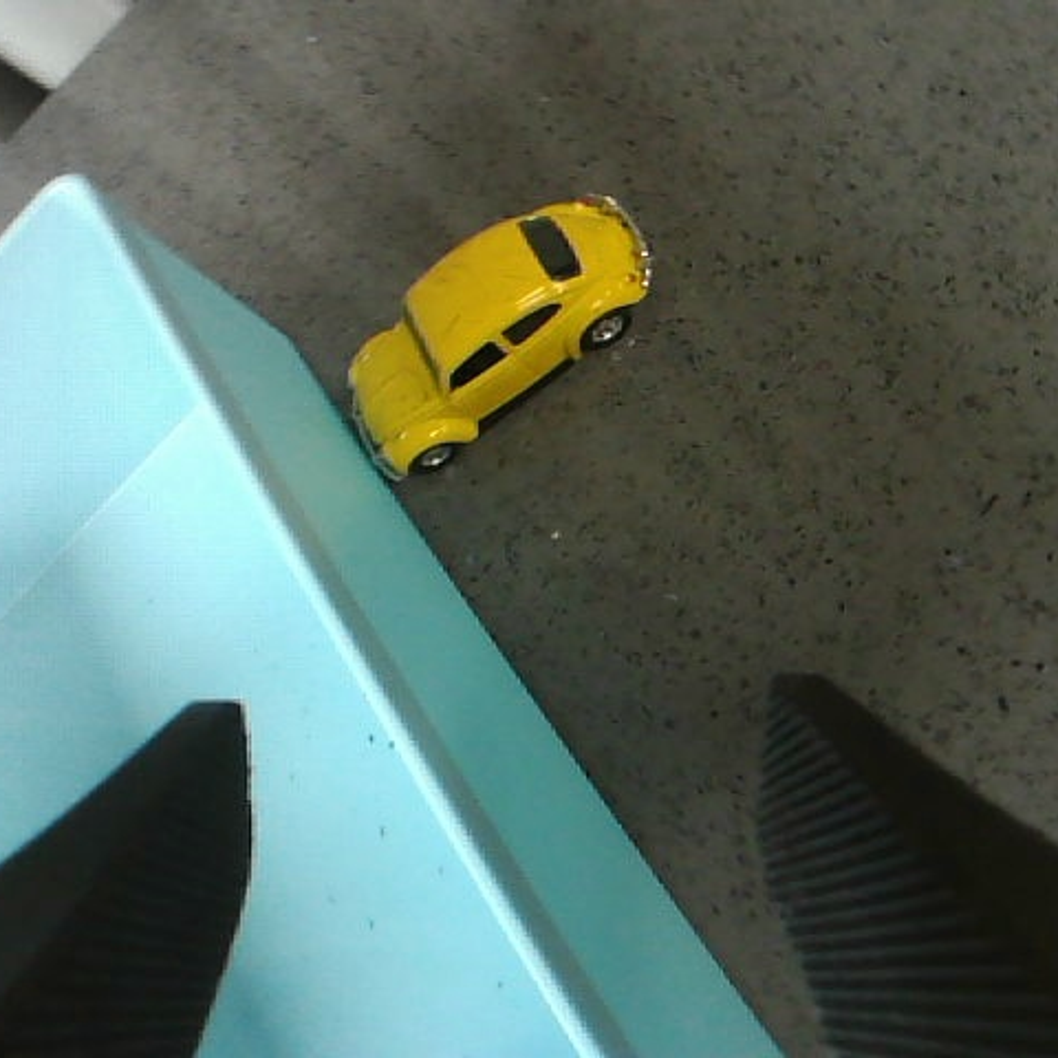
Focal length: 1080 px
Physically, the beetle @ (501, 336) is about 112 millimeters in length.
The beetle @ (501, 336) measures 49 millimeters across.
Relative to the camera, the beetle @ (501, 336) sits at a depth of 329 millimeters.
